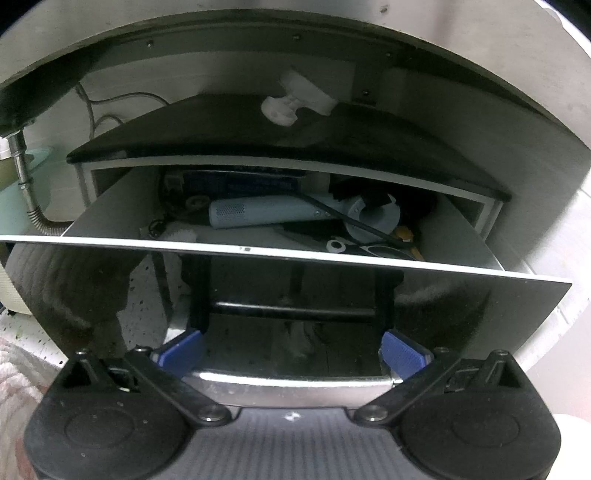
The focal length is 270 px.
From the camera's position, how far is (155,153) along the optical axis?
0.22 metres

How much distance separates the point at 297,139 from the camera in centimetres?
25.0

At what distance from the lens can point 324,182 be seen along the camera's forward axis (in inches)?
13.94

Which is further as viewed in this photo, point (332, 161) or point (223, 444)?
point (332, 161)

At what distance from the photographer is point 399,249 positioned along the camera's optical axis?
33.9 cm

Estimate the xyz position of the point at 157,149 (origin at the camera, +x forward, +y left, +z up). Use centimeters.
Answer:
(21.8, 12.9, 11.2)

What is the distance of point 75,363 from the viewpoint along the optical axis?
0.07m

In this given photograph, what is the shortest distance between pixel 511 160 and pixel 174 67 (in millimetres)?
698

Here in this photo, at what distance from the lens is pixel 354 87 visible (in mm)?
526

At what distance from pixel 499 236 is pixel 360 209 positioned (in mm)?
181

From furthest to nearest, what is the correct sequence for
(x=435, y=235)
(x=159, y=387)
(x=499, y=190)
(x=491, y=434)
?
1. (x=435, y=235)
2. (x=499, y=190)
3. (x=159, y=387)
4. (x=491, y=434)

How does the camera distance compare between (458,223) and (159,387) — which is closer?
(159,387)

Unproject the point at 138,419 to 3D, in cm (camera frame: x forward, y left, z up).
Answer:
(4.9, 3.6, -3.5)

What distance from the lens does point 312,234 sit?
35.8cm

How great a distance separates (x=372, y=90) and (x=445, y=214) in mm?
415

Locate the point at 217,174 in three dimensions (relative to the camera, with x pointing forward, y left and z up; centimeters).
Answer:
(35.6, 10.6, 13.0)

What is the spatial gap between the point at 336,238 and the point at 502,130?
10.45 inches

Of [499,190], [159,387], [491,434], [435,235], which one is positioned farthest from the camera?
[435,235]

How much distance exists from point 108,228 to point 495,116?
467 millimetres

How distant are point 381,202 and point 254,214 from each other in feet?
0.53

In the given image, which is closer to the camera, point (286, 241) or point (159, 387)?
point (159, 387)

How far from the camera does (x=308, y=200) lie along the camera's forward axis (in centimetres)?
34.8

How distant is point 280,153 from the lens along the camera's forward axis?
0.24 m
